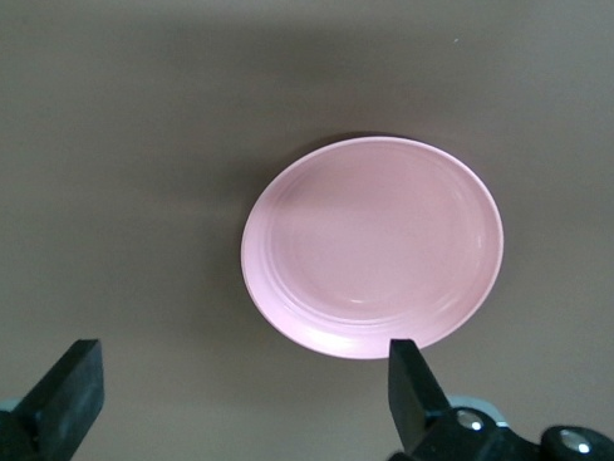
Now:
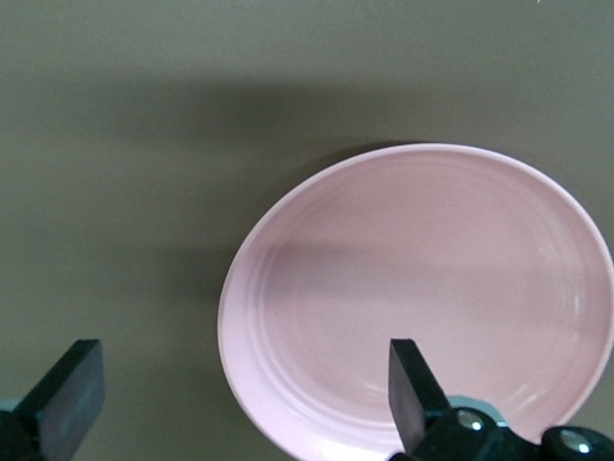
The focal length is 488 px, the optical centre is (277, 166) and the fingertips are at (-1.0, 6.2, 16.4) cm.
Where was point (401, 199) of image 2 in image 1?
[365, 169]
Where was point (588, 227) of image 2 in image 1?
[485, 194]
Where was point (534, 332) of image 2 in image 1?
[453, 259]
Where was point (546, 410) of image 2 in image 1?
[459, 310]
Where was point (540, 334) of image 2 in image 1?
[457, 260]
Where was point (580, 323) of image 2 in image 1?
[482, 253]
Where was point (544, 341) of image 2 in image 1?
[459, 264]
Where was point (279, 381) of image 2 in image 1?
[280, 290]
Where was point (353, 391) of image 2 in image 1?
[330, 298]
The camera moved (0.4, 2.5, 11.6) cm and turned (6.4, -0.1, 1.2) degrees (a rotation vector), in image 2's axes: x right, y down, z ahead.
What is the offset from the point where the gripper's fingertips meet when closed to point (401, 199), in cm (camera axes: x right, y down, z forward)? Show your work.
In image 1: (365, 169)
Lens distortion: small
Without the rotation = (365, 169) rotated by (-6.4, 0.1, -1.2) degrees = (367, 222)
Disparity in x = 367 - 401 = -34 px
Pixels from centre = 367 - 277 = 90 px
Depth = (focal length * move right - pixels from centre * move ahead) / disparity = (488 * 0.4 - 90 * 11.6) / (-34) = (195.2 - 1044) / (-34) = -848.8 / (-34) = 25.0 cm
Right of the camera = (x - centre x) * depth / focal length = (401 - 277) * 25.0 / 488 = 6.4 cm
Down from the camera = (y - centre y) * depth / focal length = (199 - 166) * 25.0 / 488 = 1.7 cm
Offset = (right, down, depth) - fingertips = (6.4, 1.7, 25.0) - (-1.0, 6.2, 16.4) = (7.4, -4.5, 8.6) cm
Would the fingertips close on that exact spot? no
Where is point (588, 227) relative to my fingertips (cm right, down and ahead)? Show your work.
In image 1: (485, 194)
Lens distortion: small
Without the rotation = (485, 194) rotated by (-6.4, 0.1, -1.2) degrees = (490, 245)
Disparity in x = 490 - 588 = -98 px
Pixels from centre = 490 - 277 = 213 px
Depth = (focal length * move right - pixels from centre * move ahead) / disparity = (488 * 0.4 - 213 * 11.6) / (-98) = (195.2 - 2470.8) / (-98) = -2275.6 / (-98) = 23.2 cm
Right of the camera: about 14.9 cm
Down from the camera: about 3.0 cm
Offset = (right, down, depth) - fingertips = (14.9, 3.0, 23.2) - (-1.0, 6.2, 16.4) = (15.9, -3.2, 6.8) cm
Would the fingertips close on that exact spot? no
